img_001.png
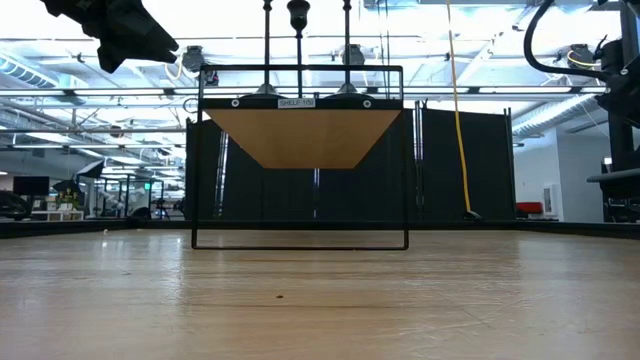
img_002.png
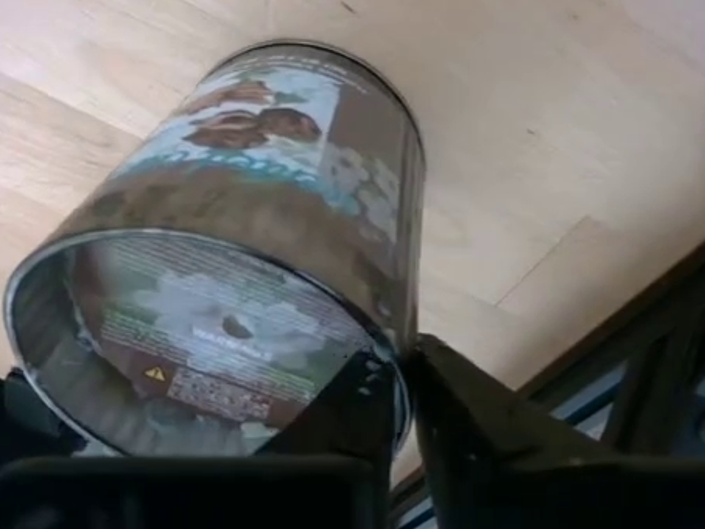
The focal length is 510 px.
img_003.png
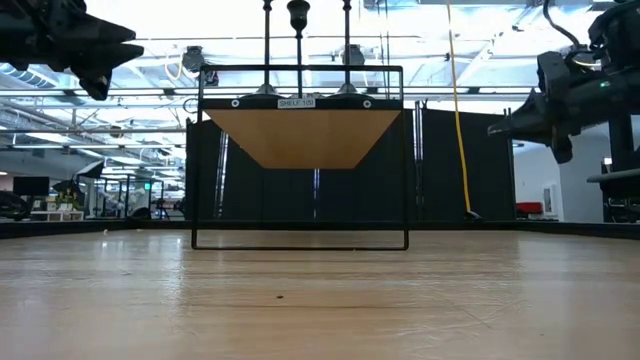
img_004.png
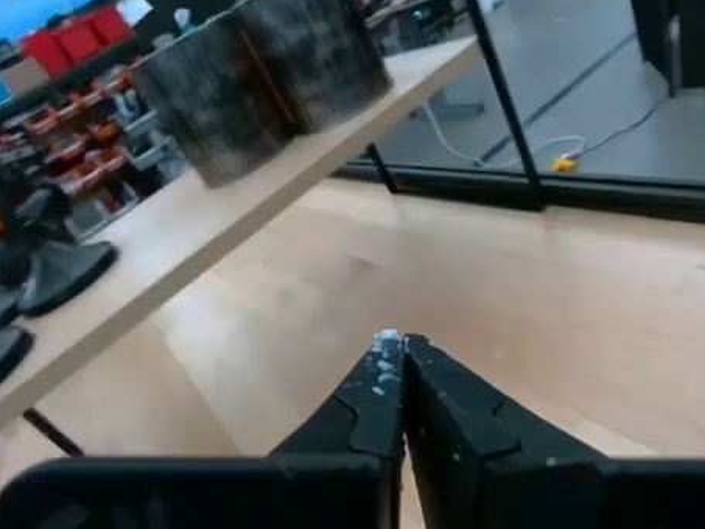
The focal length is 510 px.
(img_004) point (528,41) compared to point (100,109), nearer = point (100,109)
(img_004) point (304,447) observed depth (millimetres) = 59
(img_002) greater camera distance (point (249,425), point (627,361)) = point (627,361)
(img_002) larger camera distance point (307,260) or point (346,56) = point (346,56)
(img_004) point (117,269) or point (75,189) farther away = point (75,189)
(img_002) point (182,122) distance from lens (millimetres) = 110
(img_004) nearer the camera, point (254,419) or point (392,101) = point (392,101)
